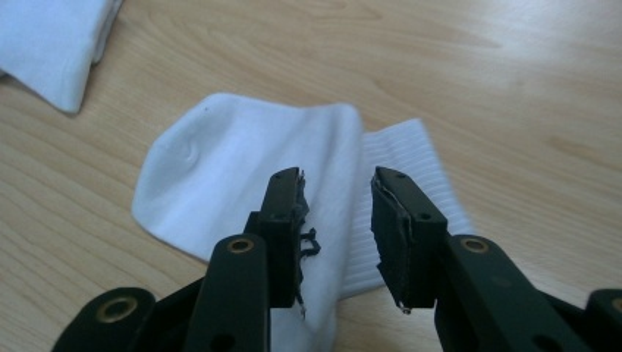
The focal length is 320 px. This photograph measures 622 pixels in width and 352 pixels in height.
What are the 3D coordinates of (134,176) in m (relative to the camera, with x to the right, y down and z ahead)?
(-0.094, 0.001, 0.169)

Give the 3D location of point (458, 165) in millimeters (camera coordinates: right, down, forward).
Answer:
(71, -5, 154)

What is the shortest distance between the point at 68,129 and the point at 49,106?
0.088 ft

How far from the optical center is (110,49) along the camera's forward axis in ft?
0.700

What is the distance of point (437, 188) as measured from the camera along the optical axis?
14.9cm

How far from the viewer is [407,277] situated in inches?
2.96

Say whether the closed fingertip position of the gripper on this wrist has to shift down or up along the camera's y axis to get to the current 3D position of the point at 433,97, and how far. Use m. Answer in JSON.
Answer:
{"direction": "up", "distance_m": 0.049}

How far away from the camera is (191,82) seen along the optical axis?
0.633 ft

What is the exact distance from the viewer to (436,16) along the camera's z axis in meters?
0.196

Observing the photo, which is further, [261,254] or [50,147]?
[50,147]

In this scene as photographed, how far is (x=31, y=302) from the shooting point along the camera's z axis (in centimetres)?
14.6

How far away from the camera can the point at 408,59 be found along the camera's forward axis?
0.603 ft

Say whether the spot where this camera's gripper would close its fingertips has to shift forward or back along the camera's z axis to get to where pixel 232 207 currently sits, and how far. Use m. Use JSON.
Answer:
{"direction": "forward", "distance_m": 0.035}

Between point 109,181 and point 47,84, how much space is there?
7.9 cm

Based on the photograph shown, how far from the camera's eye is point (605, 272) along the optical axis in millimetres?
128

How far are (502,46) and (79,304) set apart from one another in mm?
255

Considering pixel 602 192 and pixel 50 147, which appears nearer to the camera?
pixel 602 192

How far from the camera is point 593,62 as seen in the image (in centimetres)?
17.1

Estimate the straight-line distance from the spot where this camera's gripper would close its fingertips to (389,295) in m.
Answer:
0.054

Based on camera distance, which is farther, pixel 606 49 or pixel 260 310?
pixel 606 49

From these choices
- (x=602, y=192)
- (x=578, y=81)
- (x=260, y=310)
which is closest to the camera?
(x=260, y=310)

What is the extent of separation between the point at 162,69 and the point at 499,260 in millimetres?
207

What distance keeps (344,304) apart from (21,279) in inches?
6.03

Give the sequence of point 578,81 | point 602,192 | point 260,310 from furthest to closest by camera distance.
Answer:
point 578,81, point 602,192, point 260,310

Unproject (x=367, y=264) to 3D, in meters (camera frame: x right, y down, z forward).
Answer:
(0.024, 0.038, 0.136)

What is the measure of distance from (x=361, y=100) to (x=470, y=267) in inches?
5.04

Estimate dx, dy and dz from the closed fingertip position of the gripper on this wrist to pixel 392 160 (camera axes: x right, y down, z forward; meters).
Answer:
(0.032, -0.014, 0.045)
